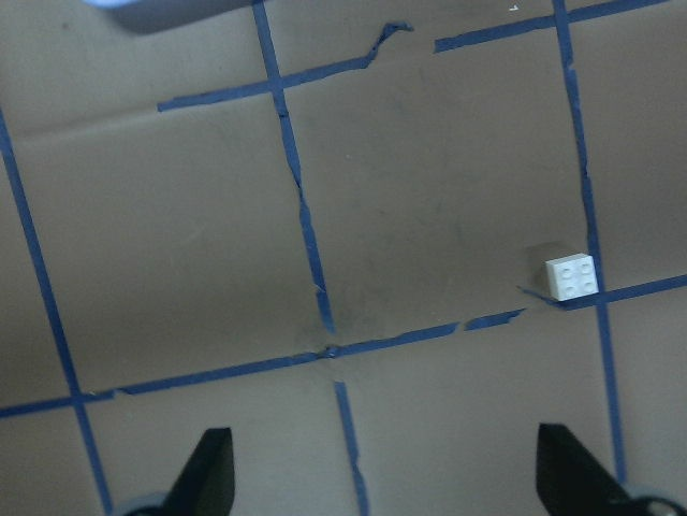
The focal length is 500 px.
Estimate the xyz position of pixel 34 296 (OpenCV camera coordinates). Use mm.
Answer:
(-278, 34, 446)

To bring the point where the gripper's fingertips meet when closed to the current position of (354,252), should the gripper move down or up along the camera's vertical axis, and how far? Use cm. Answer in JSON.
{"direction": "up", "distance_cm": 6.3}

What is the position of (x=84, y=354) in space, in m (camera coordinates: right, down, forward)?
(-0.237, 0.087, 0.453)

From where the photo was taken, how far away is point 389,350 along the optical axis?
0.447 meters

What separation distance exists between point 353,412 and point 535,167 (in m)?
0.268

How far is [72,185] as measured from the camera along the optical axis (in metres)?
0.432

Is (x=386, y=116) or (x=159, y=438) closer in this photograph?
(x=386, y=116)

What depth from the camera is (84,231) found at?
0.437 m

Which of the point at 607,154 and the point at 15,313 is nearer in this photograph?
the point at 607,154

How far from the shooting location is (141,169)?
42.9 centimetres

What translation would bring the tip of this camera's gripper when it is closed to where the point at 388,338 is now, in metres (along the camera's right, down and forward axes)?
(0.026, 0.014, 0.285)

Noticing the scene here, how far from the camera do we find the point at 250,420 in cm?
45.9

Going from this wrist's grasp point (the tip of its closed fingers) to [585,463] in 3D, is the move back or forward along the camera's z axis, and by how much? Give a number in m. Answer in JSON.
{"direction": "back", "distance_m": 0.039}

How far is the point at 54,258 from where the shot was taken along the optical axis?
44.1 centimetres

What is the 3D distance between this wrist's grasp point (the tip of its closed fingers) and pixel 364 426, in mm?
312

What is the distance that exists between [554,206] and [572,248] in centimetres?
4.0

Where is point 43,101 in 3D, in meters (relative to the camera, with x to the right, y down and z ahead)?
(-0.257, -0.133, 0.423)

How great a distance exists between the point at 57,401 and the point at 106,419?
0.159 ft

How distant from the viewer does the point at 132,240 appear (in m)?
0.437

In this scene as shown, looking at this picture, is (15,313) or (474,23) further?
(15,313)

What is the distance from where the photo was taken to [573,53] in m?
0.409

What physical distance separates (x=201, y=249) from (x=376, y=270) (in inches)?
6.07

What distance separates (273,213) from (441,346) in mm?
190

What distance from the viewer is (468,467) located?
46.1 centimetres

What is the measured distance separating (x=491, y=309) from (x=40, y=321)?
40.4 centimetres
